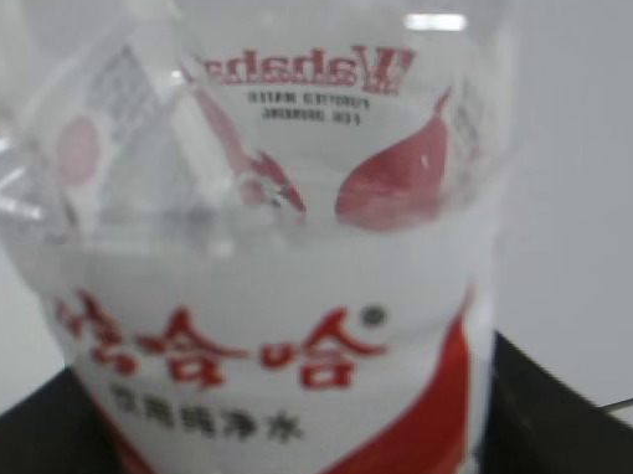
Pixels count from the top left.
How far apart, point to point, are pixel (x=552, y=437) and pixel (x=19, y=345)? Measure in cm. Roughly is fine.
36 cm

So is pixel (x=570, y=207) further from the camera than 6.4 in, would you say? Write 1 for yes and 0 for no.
1

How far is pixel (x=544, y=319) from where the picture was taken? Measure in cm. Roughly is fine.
31 cm

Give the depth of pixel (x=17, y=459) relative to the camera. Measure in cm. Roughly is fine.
7 cm

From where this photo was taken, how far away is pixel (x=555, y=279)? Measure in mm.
311 mm

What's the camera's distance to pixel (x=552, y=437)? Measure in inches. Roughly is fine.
3 in

